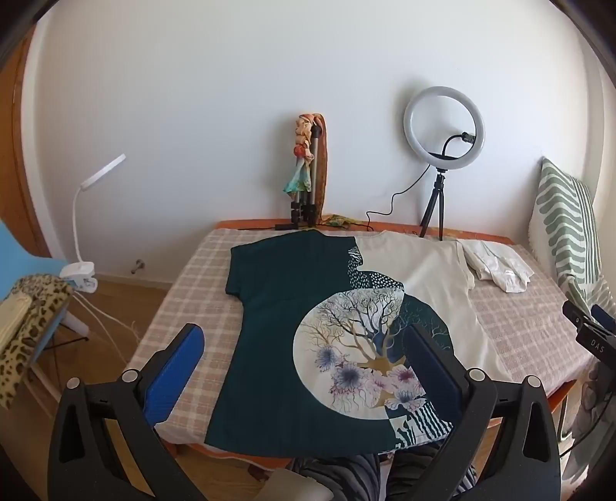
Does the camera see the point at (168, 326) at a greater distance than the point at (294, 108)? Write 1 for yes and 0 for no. 0
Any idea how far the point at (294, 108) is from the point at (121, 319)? approx. 106.6 centimeters
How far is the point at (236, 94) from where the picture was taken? approx. 54.3 centimeters
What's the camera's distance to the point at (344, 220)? approx. 73.0 centimeters
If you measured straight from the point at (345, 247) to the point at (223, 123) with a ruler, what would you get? approx. 50.5 centimeters
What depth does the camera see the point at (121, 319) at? approx. 79.1 centimeters
